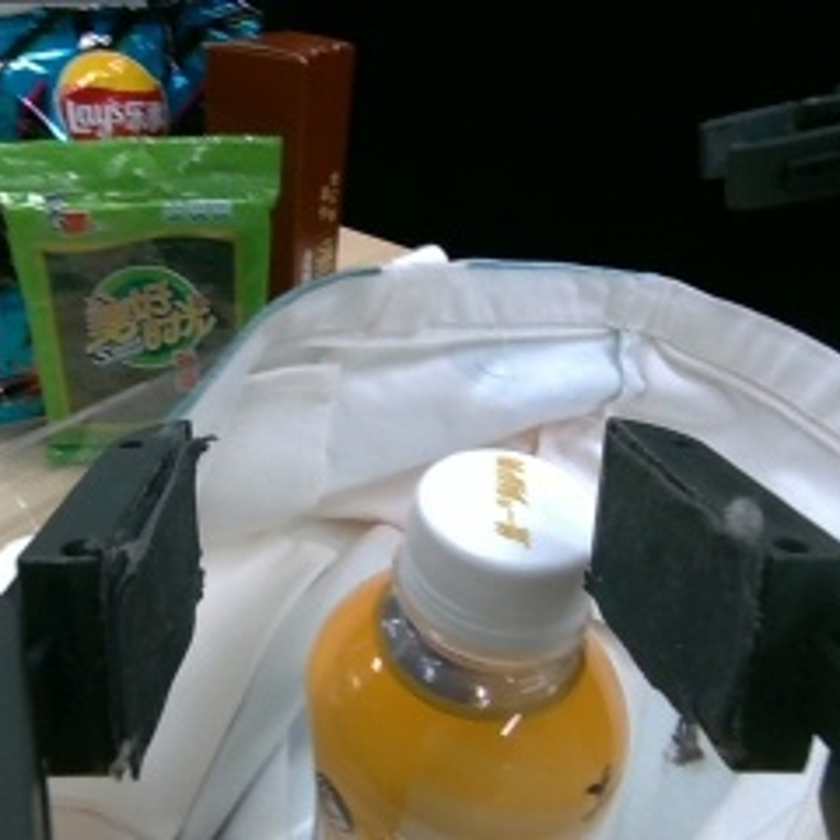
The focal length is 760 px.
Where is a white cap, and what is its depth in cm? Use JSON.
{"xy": [491, 565], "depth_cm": 11.4}
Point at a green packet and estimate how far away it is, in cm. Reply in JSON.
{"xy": [134, 211], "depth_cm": 31.3}
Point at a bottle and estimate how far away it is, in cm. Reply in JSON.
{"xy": [467, 691], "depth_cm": 12.3}
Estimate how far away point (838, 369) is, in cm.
28.2
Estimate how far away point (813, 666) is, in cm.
7.0
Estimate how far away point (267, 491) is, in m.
0.285
